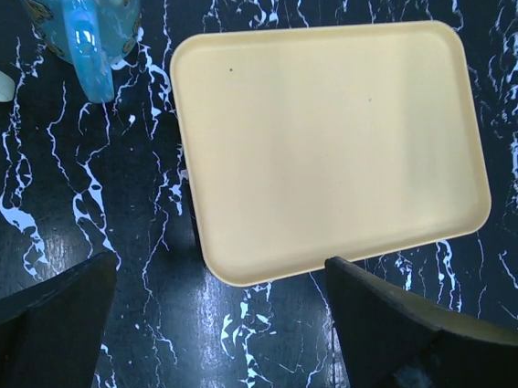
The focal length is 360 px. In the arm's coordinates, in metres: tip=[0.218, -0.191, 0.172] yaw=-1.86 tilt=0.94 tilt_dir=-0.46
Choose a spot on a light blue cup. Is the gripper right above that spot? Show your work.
Light blue cup: at (90, 31)
Spot straight below the gripper: (180, 252)
Error right in the image ≈ -0.066 m
Error up in the image ≈ 0.132 m
Image right, in the arm's axes = (cos(yaw), sin(yaw)) = (cos(-1.86), sin(-1.86)) = (-0.285, -0.958)
Image up, in the arm's axes = (-sin(yaw), cos(yaw)) = (0.958, -0.285)
Move = error right × image right + error up × image up = -0.066 × (-0.285, -0.958) + 0.132 × (0.958, -0.285) = (0.145, 0.026) m
New position = tip + move = (0.218, -0.191) + (0.145, 0.026) = (0.363, -0.165) m
Distance to move = √(0.145² + 0.026²) = 0.147 m
Lined up (within 0.02 m)? 0.147 ≥ 0.02, so no
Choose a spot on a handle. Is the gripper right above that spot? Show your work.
Handle: at (89, 51)
Spot straight below the gripper: (180, 252)
Error right in the image ≈ -0.067 m
Error up in the image ≈ 0.121 m
Image right, in the arm's axes = (cos(yaw), sin(yaw)) = (cos(-1.86), sin(-1.86)) = (-0.285, -0.958)
Image up, in the arm's axes = (-sin(yaw), cos(yaw)) = (0.958, -0.285)
Move = error right × image right + error up × image up = -0.067 × (-0.285, -0.958) + 0.121 × (0.958, -0.285) = (0.135, 0.030) m
New position = tip + move = (0.218, -0.191) + (0.135, 0.030) = (0.353, -0.161) m
Distance to move = √(0.135² + 0.030²) = 0.138 m
Lined up (within 0.02 m)? 0.138 ≥ 0.02, so no
